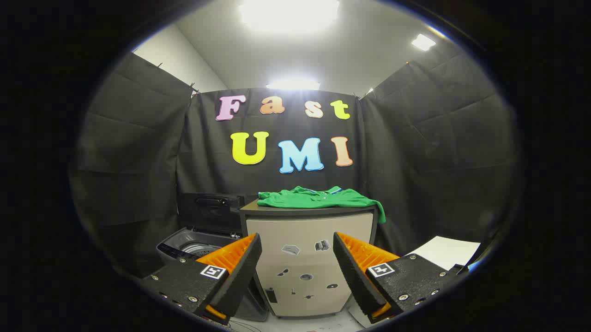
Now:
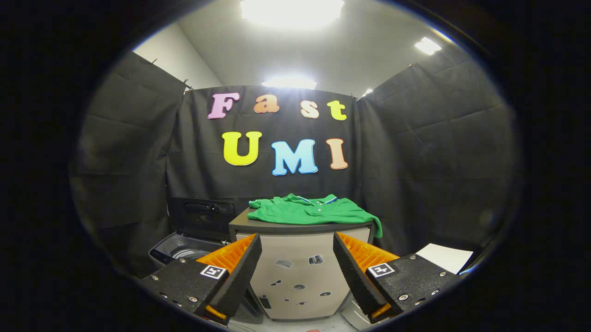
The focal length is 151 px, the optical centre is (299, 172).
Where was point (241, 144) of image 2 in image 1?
[249, 144]
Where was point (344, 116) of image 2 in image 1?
[348, 115]
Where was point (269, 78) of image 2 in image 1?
[273, 80]
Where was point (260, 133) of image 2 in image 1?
[267, 133]
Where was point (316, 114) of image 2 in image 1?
[320, 114]
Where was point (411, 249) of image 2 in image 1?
[417, 242]
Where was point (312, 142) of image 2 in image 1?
[317, 140]
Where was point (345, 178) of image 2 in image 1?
[350, 174]
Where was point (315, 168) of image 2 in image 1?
[321, 166]
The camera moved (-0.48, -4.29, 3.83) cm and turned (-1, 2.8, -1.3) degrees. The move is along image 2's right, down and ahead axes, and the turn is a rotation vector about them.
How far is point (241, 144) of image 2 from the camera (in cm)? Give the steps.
In image 1: (249, 144)
Lens distortion: small
With the camera's turn undone = (249, 144) rotated by (1, -2.8, 1.3) degrees = (241, 140)
Shift in y = 140 − 144 = -4 px, too small to triangulate
Depth ≈ 112.6 cm
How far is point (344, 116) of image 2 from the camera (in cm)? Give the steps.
In image 1: (348, 115)
Lens distortion: too large to triangulate
Depth ≈ 131.6 cm
